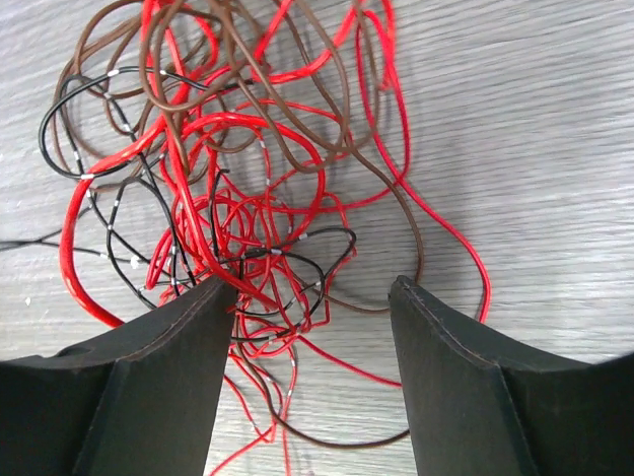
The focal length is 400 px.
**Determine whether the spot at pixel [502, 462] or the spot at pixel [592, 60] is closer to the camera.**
spot at pixel [502, 462]

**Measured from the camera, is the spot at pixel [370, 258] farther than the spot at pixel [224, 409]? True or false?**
false

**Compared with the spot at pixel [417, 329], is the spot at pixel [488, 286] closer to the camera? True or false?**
false

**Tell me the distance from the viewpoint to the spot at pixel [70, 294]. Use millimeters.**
207

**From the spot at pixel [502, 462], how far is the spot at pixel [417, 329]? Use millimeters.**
47

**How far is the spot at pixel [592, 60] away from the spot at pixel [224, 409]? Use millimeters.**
199

